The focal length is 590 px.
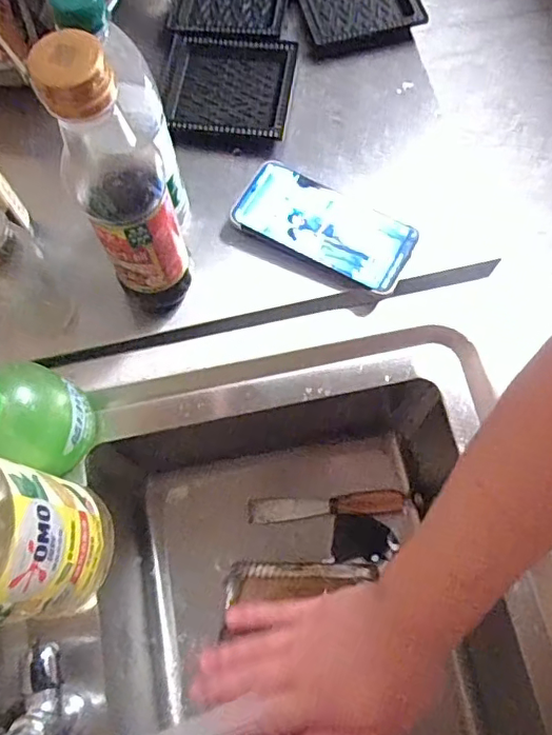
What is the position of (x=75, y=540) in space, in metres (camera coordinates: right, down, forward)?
(-0.142, 0.122, 0.415)

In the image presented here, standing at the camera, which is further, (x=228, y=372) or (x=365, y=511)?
(x=365, y=511)

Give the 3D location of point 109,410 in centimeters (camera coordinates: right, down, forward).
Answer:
(-15.3, 3.9, 53.9)

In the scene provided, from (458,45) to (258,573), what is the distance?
1952mm

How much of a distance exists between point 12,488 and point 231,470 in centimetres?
38.2

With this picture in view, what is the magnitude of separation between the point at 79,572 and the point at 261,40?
563mm

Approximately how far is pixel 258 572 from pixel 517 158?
5.467 ft

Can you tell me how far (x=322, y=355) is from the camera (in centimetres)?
54.1

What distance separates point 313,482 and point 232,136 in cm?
40.2

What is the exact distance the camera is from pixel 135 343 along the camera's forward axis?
1.771 feet

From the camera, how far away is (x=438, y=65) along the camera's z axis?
187.6 cm

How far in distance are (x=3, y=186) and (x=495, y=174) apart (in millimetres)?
1560

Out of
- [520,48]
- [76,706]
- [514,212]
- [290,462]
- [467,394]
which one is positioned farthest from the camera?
[520,48]

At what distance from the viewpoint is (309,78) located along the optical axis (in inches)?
25.33

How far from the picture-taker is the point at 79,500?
44.2 cm

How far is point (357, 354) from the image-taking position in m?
0.54

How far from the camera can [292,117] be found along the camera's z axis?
0.63 m

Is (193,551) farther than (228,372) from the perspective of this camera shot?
Yes

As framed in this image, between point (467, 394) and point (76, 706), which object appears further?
point (467, 394)

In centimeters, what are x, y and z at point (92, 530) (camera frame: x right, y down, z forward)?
(-13.9, 12.3, 44.6)

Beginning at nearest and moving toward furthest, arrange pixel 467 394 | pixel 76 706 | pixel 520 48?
pixel 76 706 < pixel 467 394 < pixel 520 48

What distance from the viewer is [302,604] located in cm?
43.5

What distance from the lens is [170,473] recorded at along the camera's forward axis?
695 millimetres
